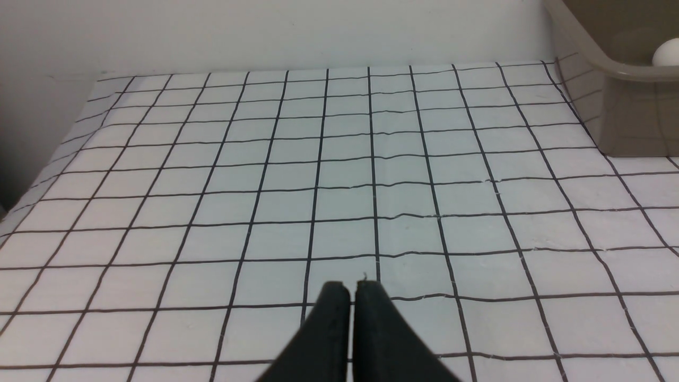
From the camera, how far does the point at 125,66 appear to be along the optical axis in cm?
57.2

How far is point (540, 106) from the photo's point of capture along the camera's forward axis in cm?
46.1

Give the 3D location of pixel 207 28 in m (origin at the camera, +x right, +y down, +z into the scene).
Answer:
(-0.150, -0.188, 0.537)

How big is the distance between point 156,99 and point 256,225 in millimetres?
252

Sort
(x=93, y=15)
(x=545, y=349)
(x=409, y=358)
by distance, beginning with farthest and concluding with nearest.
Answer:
(x=93, y=15) > (x=545, y=349) > (x=409, y=358)

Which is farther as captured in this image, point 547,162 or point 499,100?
point 499,100

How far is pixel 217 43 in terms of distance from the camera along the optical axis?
0.547 meters

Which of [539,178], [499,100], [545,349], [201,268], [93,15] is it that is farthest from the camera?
[93,15]

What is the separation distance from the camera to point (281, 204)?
1.215ft

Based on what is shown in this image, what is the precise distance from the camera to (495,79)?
511mm

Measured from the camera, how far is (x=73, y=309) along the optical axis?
30.1cm

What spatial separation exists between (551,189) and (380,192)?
0.130 m

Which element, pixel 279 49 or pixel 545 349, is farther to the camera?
pixel 279 49

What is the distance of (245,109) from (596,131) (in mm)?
325

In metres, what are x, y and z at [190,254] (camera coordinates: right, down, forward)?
(-0.104, 0.040, 0.333)

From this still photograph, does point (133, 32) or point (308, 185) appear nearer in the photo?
point (308, 185)

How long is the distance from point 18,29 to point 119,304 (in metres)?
0.425

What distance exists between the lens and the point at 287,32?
533 mm

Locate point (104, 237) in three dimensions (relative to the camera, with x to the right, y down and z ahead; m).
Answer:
(-0.173, 0.030, 0.351)

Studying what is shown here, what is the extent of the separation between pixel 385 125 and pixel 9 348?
0.331 m

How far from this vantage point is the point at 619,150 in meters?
0.382

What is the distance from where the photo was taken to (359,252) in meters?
0.326

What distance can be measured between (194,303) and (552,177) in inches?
10.98
